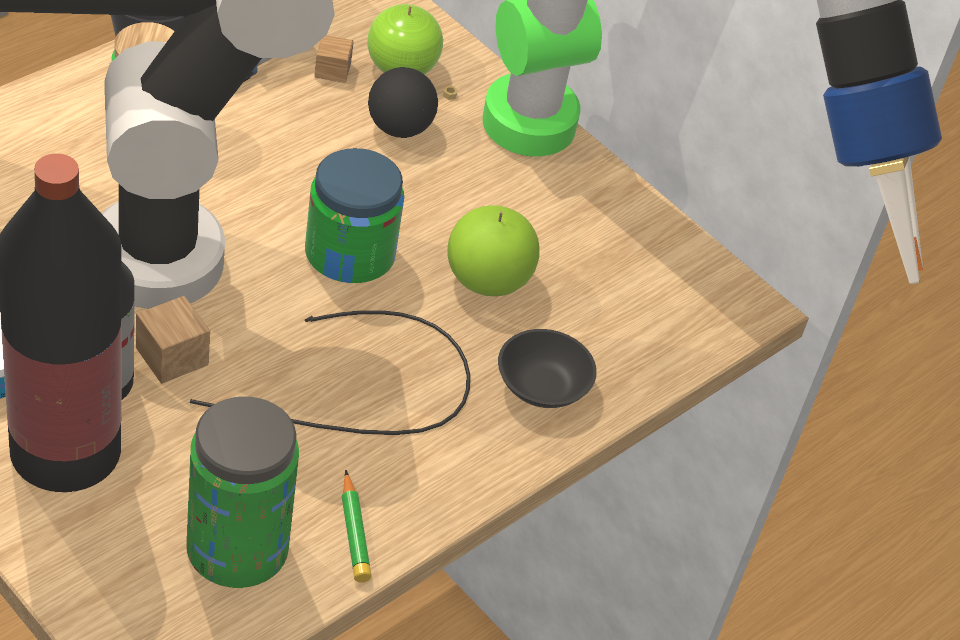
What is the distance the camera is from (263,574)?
1492mm

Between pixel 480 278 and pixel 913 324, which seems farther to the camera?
pixel 913 324

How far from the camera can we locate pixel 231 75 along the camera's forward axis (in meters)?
1.53

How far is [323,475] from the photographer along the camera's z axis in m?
1.58

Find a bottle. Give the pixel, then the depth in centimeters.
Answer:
[61,333], 140.1 centimeters

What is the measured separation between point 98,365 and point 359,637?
3.814 ft

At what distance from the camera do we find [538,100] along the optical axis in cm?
184.5

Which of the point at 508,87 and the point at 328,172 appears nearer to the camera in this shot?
the point at 328,172

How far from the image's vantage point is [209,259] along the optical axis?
1.68m

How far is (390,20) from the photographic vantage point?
1.88m

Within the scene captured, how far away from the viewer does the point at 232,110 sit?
6.114 feet

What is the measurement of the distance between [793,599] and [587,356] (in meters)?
1.11

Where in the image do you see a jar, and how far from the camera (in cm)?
(354, 215), 166.7 cm

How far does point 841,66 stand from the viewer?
1.31 metres

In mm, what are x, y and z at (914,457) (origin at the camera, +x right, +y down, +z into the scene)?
(642, 203, 2877)

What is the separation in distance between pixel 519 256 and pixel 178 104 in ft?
1.10

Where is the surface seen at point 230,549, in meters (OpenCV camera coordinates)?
(-0.187, 0.172, 1.457)

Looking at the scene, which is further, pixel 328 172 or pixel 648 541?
pixel 648 541

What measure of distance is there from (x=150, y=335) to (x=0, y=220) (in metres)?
0.22
